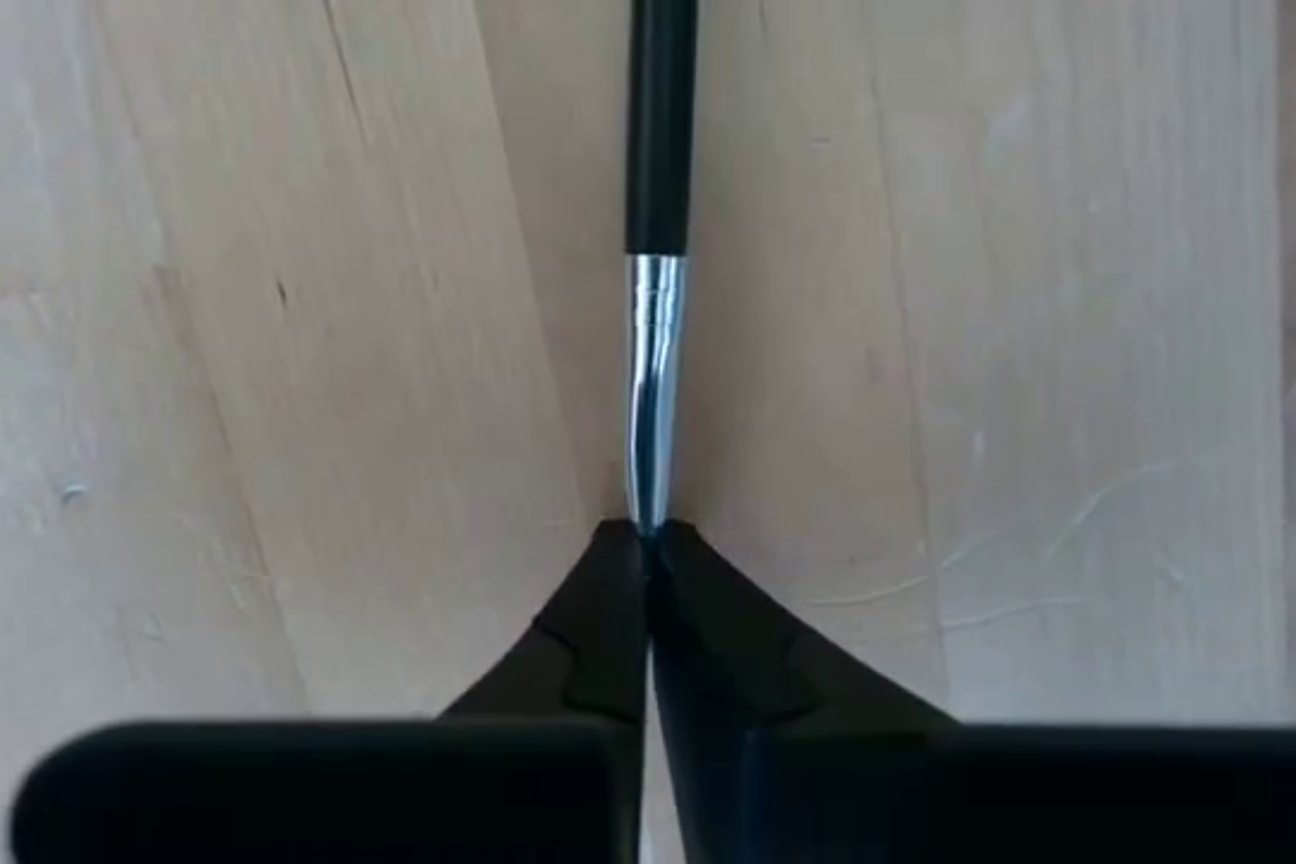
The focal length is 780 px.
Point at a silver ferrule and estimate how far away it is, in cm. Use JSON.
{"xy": [658, 272], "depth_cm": 8.9}
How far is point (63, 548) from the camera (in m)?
0.103
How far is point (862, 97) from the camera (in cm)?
8.4
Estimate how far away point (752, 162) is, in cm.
8.6
